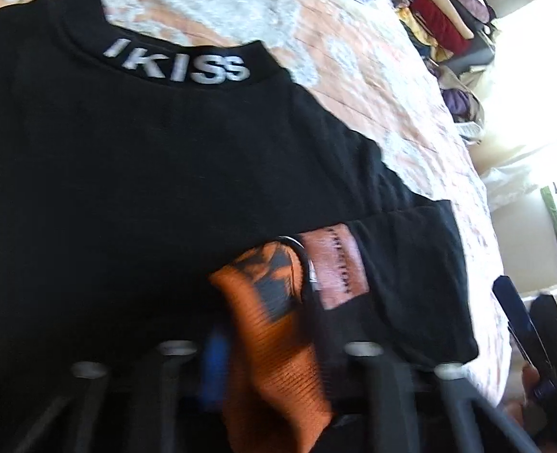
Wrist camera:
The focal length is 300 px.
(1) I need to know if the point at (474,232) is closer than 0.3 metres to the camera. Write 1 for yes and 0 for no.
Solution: 0
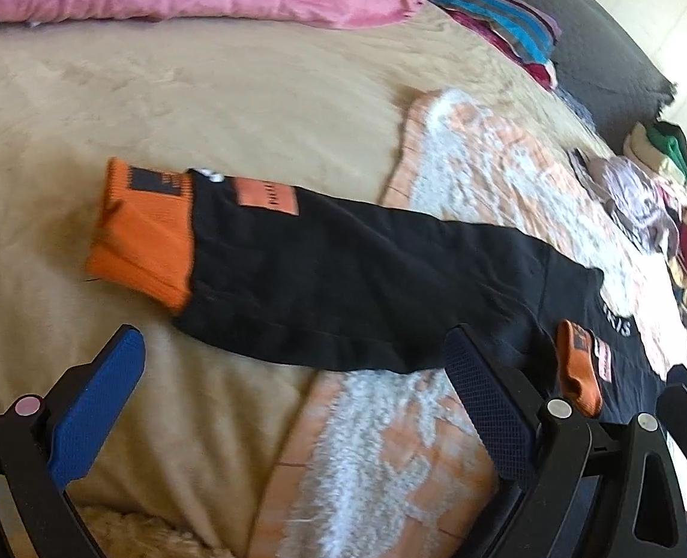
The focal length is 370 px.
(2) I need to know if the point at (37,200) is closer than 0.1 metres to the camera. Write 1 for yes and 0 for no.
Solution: 0
